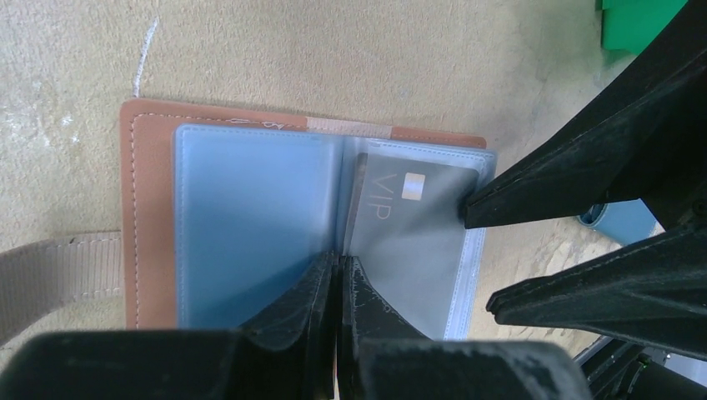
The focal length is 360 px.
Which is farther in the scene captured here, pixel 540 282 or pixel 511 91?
pixel 511 91

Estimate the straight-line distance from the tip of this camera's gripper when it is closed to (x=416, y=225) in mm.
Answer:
35

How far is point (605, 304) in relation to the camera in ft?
0.353

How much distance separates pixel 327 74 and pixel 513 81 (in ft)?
0.378

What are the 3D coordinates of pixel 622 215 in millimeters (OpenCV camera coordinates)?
(197, 9, 265)

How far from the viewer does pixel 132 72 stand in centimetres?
10.6

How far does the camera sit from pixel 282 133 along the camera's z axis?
0.415 feet

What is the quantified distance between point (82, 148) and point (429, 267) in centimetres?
13.0

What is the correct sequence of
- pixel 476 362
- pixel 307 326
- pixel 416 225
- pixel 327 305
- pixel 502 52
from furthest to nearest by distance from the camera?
1. pixel 502 52
2. pixel 416 225
3. pixel 327 305
4. pixel 307 326
5. pixel 476 362

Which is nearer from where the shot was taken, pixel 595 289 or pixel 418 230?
pixel 595 289

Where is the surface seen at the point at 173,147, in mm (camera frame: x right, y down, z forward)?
(-58, -18, 112)

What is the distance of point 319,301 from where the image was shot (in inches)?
3.66

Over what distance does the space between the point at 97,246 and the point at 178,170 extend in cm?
3.4

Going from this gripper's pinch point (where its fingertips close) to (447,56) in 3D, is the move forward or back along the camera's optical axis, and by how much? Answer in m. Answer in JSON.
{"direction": "forward", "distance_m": 0.020}

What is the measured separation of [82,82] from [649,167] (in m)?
0.193

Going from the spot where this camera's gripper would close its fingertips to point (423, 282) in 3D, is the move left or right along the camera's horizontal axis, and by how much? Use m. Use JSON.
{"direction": "right", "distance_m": 0.036}

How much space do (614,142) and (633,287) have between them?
0.171 feet

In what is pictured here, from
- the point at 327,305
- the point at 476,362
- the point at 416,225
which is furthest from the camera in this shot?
the point at 416,225

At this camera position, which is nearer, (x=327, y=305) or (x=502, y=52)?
(x=327, y=305)

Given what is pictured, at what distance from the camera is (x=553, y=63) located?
0.699 ft

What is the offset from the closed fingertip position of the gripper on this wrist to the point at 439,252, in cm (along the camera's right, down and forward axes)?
(4.3, -0.3, 0.5)

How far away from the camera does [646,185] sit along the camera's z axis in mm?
144

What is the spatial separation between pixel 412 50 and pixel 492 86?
57 mm

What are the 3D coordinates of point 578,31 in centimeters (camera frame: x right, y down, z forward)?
(13.5, -10.6, 21.9)

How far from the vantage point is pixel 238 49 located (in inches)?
4.72

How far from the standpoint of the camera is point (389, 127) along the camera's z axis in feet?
0.524

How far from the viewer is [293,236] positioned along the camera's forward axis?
13.4 cm
